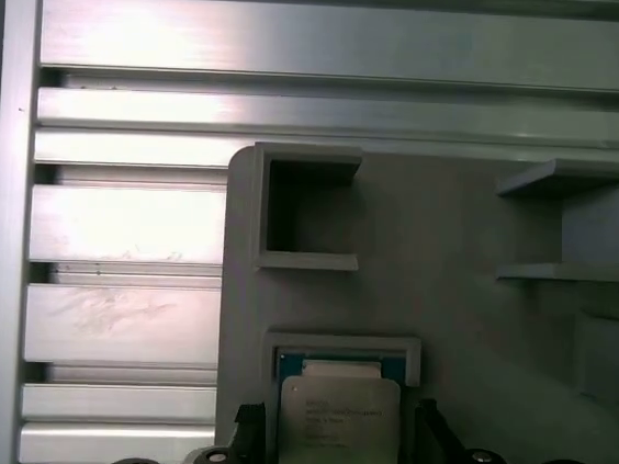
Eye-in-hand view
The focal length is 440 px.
Operator: Would you say point (294,27) sits under 9.7cm away from the camera?
Robot: no
Operator: Find the depth of the grey fixture @ (481,343). I need it in centimeters. Tell me briefly.
Robot: From the viewpoint of this photo, the grey fixture @ (481,343) is 16.9cm away.
Operator: Figure out whether point (38,257) or point (391,461) is nearer the camera. Tell me briefly.
Robot: Looking at point (391,461) and point (38,257), the camera sits closer to point (391,461).
